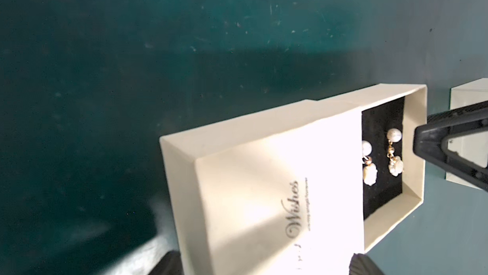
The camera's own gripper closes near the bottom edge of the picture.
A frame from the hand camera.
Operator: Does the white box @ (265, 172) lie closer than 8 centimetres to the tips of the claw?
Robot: Yes.
